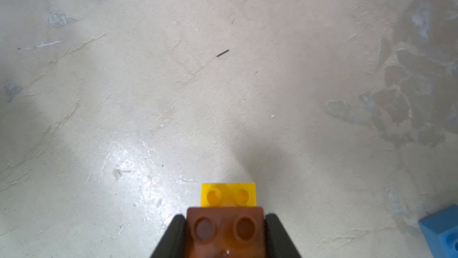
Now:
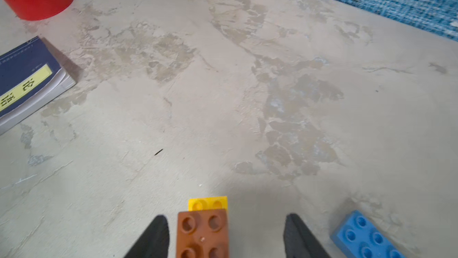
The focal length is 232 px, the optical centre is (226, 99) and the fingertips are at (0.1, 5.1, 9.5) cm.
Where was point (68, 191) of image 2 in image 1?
[104, 75]
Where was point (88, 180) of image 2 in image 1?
[128, 67]
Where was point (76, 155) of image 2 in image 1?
[109, 27]
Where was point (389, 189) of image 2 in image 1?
out of view
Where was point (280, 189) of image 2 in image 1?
[378, 151]
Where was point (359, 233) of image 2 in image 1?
out of view
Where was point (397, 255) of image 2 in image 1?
out of view
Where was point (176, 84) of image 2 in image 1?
out of view
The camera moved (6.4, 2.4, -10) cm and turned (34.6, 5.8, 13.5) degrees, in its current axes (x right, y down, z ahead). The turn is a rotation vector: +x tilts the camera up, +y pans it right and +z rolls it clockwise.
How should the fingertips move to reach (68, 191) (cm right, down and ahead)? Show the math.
Same point in image 1: (104, 75)
Lens distortion: small, but non-square pixels can throw off triangulation
Depth ~ 25.6 cm
Right of the camera ~ -17.5 cm
Down from the camera ~ 9.5 cm
From the fingertips = (right, down, depth) - fingertips = (-17.5, 9.5, 25.6) - (0.1, 5.1, 9.5) = (-17.6, 4.4, 16.1) cm
Between the fingers? no
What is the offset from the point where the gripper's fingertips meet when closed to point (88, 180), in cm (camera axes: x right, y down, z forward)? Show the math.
Same point in image 1: (128, 67)
Lens distortion: small, but non-square pixels can throw off triangulation
Depth ~ 26.1 cm
Right of the camera ~ -15.5 cm
Down from the camera ~ 8.5 cm
From the fingertips = (right, down, depth) - fingertips = (-15.5, 8.5, 26.1) - (0.1, 5.1, 9.5) = (-15.6, 3.4, 16.6) cm
Between the fingers? no
